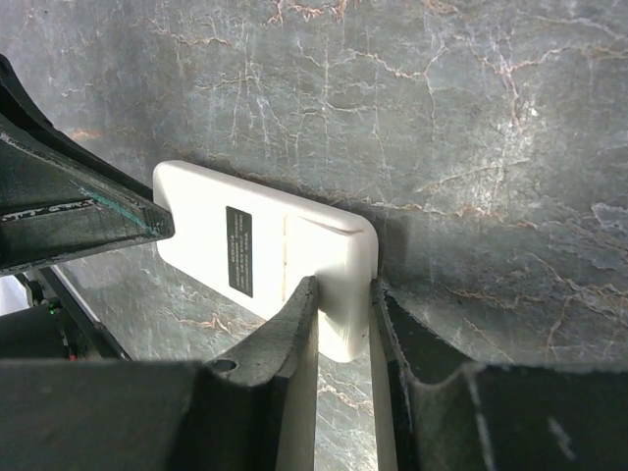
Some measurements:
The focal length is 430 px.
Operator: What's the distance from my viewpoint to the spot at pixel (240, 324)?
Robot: 22.5 cm.
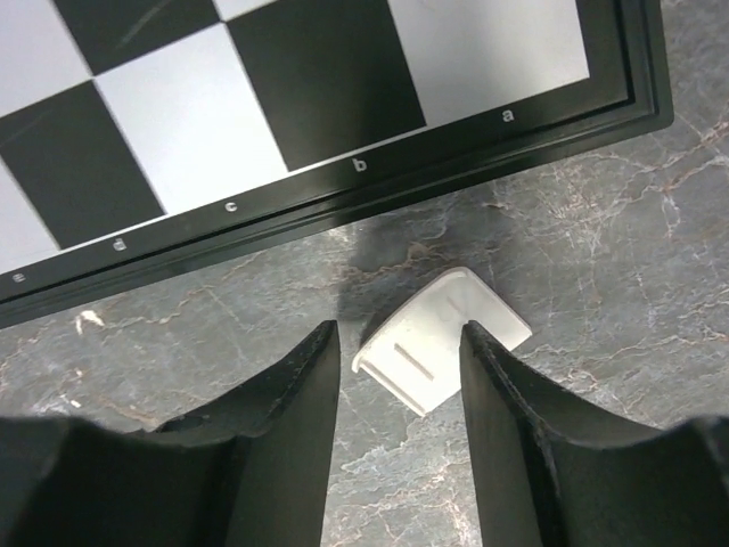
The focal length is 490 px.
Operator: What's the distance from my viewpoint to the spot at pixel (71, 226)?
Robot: 13.9 cm.
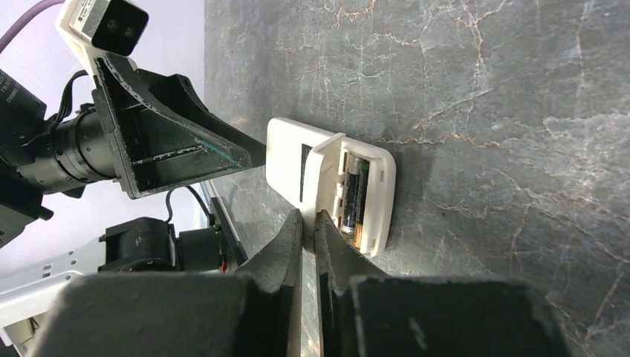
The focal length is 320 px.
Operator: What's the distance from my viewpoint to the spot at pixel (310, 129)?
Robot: 19.1 cm.
